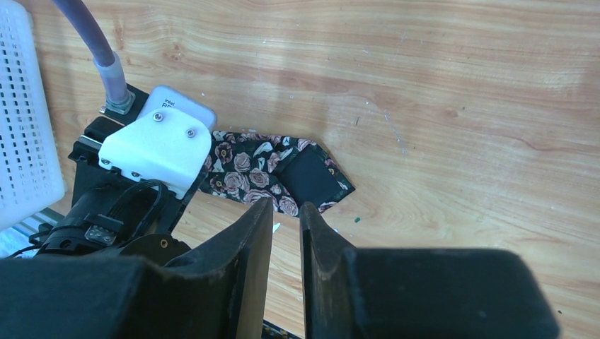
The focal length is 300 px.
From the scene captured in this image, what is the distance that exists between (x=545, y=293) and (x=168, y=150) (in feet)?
0.927

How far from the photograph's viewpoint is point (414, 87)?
0.232 metres

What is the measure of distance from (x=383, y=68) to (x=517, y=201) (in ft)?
0.457

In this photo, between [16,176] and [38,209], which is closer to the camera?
[16,176]

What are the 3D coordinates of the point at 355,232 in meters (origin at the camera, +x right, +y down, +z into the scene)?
(0.053, 0.059, 0.277)

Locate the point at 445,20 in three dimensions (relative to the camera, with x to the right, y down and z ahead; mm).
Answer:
(106, -106, 215)

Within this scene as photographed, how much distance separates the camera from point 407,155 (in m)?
0.244

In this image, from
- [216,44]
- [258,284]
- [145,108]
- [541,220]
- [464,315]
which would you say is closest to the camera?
[464,315]

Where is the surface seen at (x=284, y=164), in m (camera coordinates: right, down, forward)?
(-0.012, -0.003, 0.284)

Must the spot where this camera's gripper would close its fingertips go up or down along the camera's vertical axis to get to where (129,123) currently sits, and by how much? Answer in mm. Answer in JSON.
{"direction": "up", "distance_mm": 44}

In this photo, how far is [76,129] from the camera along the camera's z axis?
42.6 centimetres

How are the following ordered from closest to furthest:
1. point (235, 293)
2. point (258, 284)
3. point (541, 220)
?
point (235, 293)
point (258, 284)
point (541, 220)

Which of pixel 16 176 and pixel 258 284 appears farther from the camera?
pixel 16 176

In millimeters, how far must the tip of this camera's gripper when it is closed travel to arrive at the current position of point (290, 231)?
164

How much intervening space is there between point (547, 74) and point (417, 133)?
0.087 m

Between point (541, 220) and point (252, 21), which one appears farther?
point (252, 21)

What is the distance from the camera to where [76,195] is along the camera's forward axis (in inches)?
8.76

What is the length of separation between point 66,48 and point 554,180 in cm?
54.8

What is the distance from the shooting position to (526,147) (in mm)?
210

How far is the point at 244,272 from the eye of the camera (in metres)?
0.080

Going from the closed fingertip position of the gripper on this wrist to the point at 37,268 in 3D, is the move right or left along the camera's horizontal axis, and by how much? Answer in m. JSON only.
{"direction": "left", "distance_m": 0.022}

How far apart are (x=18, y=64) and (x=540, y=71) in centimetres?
56.8

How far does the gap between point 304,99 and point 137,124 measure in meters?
0.144

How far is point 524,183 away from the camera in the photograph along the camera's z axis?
0.214 meters

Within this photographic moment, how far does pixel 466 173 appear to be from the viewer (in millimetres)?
229

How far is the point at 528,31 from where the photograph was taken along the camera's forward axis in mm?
197

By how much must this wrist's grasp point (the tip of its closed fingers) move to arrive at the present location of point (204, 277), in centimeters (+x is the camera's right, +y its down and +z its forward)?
(-0.9, 0.0, -10.1)
